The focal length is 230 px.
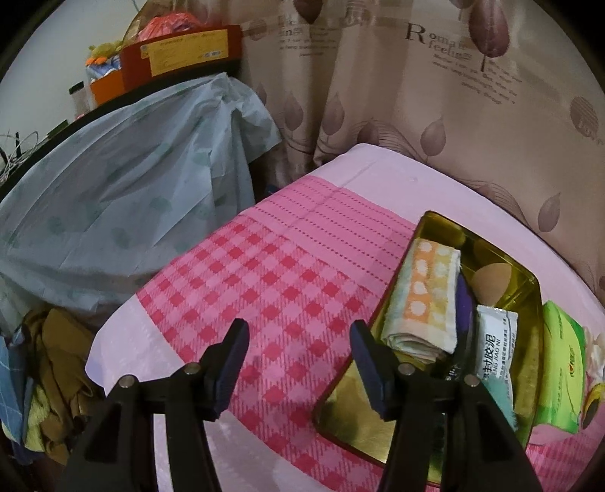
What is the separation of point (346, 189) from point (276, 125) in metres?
0.445

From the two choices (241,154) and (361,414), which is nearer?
(361,414)

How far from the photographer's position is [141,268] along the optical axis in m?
0.553

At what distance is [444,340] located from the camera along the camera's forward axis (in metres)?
0.143

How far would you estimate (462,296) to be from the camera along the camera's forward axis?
17.2 centimetres

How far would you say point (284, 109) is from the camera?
43.9cm

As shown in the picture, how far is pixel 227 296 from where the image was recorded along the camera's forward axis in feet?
0.679

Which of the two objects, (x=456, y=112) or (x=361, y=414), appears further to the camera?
(x=456, y=112)

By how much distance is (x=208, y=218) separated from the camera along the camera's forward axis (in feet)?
2.041

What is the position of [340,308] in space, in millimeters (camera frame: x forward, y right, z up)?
(203, 38, -43)

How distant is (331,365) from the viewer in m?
0.170

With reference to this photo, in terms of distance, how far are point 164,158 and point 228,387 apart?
62.0cm

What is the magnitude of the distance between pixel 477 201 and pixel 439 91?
0.720 ft

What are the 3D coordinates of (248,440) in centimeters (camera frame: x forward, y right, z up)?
(12.7, -3.6, -12.9)

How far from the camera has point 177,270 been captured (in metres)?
0.224

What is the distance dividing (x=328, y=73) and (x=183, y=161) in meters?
0.427

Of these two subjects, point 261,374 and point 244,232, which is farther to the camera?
point 244,232

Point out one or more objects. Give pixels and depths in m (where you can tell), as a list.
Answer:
- gold tray (427,219): 0.220 m
- beige sponge (491,280): 0.176 m
- green tissue pack (559,363)
- white sachet (495,340)
- leaf-print curtain (416,94): 0.322 m
- folded towel (423,298): 0.175 m
